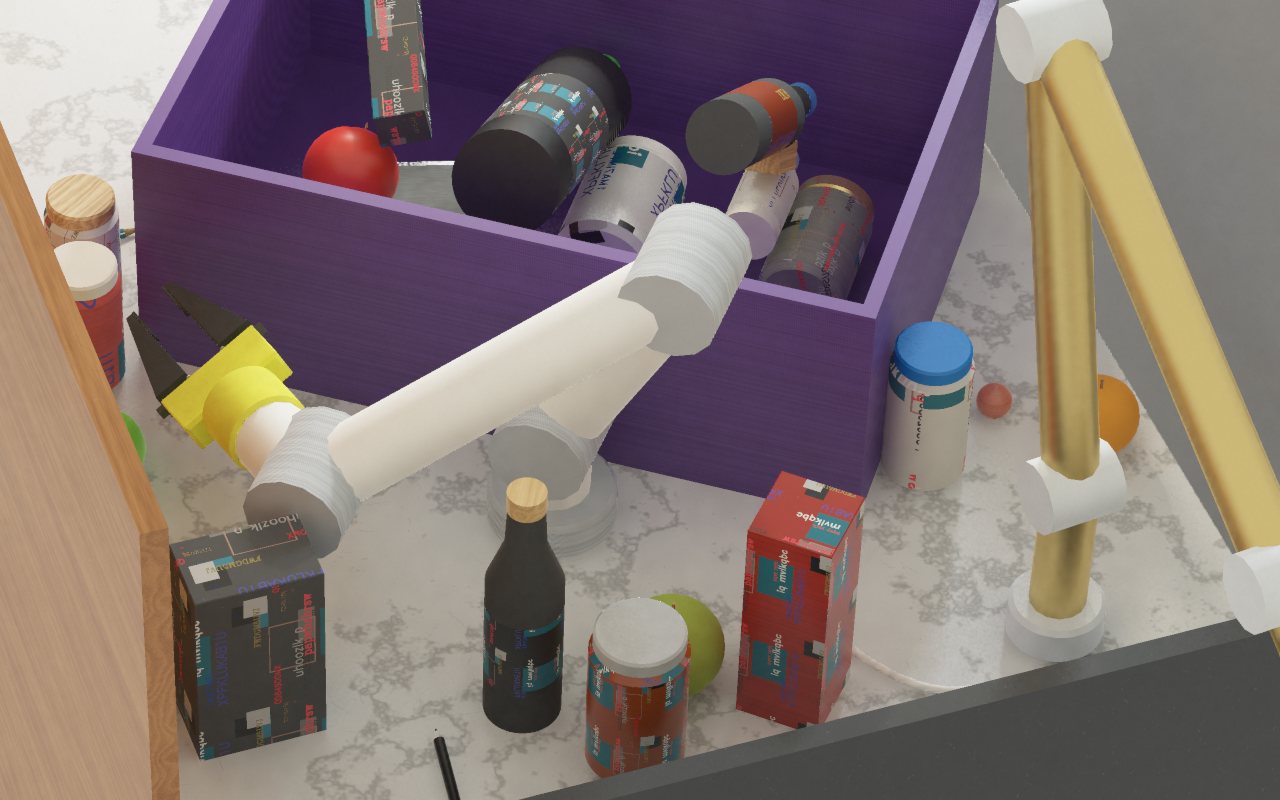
Q1. Estimate the true distance between the bottle seen at [763, 207] and the jar seen at [822, 238]. Roughly is fine. Say it as you would aloud.
A1. Six centimetres.

Q2. Say the depth of the jar seen at [822, 238]. Roughly is fine. Say it as you would aloud.
A2. Four hundred thirty-six centimetres.

Q3. What's the distance from my viewpoint to the bottle seen at [763, 207]? Roughly is fine. Say it as you would aloud.
A3. Four hundred thirty-four centimetres.

Q4. The box seen at [799, 601] nearer to the lens than the spot at [993, 137]? (Y/N)
A4. Y.

Q5. What's the range from the camera to the spot at [263, 29]? Roughly is fine. Say it as you would aloud.
A5. Four hundred forty-four centimetres.

Q6. What's the spatial distance between the spot at [993, 137] and the box seen at [799, 601]? Roughly is fine. Say it as you would aloud.
A6. One hundred two centimetres.

Q7. What depth does the camera see the spot at [65, 265] at? Roughly is fine. Say it as you would aloud.
A7. Four hundred twenty-four centimetres.

